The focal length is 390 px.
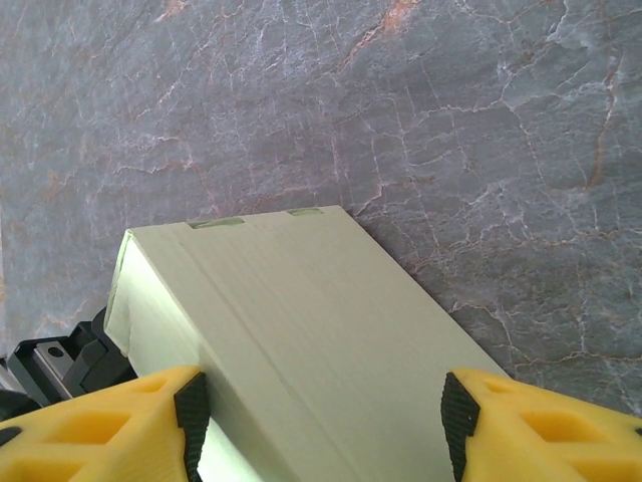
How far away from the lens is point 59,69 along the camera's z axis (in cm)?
36.0

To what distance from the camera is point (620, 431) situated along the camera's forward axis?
0.062 m

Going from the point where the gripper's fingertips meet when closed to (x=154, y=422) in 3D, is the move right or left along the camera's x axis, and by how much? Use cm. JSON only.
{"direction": "left", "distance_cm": 2.9}

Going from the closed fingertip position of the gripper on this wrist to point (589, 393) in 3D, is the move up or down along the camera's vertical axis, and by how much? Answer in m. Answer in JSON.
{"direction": "down", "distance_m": 0.018}

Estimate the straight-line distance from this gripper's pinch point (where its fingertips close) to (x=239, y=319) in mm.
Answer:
27

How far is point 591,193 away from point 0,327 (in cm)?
67.5

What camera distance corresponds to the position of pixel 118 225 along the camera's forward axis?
1.036 ft

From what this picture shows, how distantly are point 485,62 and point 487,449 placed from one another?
13.1 centimetres

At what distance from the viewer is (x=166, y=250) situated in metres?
0.105

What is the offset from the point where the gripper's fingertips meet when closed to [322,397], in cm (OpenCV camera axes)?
(-0.1, 0.4, 0.2)

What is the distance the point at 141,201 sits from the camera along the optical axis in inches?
11.51

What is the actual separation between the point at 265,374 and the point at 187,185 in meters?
0.195

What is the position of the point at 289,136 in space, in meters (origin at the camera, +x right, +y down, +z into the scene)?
(-0.018, -0.052, 0.203)

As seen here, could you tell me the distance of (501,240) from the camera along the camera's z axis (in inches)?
5.75

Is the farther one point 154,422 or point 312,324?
point 312,324

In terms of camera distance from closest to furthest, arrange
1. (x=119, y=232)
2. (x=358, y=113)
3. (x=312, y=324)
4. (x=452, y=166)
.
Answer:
1. (x=312, y=324)
2. (x=452, y=166)
3. (x=358, y=113)
4. (x=119, y=232)

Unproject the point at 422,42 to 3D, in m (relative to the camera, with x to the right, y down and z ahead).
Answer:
(0.040, -0.079, 0.158)

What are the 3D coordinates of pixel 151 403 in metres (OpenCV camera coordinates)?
(-0.031, 0.030, 0.071)

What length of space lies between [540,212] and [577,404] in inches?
3.29

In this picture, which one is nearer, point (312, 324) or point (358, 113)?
point (312, 324)

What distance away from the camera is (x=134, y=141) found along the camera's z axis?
29.2cm

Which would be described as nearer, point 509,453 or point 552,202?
point 509,453

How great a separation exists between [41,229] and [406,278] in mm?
424

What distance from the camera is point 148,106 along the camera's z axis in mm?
278

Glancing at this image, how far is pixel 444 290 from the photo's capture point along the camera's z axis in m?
0.160

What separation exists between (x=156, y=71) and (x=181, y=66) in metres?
0.028

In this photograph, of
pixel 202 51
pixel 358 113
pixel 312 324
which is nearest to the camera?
pixel 312 324
